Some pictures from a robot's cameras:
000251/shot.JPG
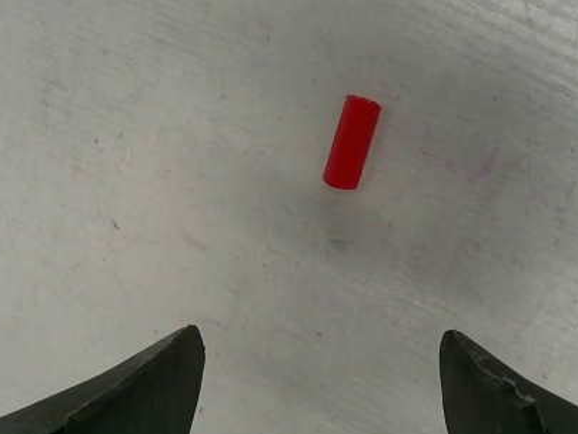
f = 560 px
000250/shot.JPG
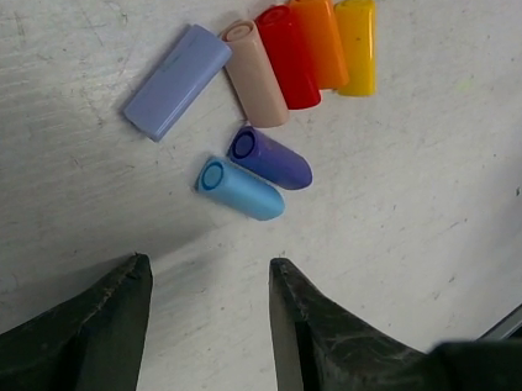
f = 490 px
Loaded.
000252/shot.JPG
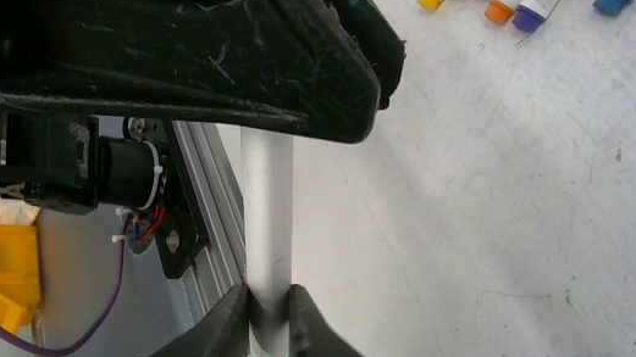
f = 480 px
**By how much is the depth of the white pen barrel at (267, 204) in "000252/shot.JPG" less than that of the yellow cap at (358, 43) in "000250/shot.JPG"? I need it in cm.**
2.8 cm.

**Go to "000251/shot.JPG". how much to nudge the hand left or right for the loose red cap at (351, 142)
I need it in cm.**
Right by 0.9 cm.

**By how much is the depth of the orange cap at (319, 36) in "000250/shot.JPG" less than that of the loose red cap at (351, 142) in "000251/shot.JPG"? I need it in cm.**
4.7 cm.

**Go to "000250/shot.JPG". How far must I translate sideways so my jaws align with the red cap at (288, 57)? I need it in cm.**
Right by 2.3 cm.

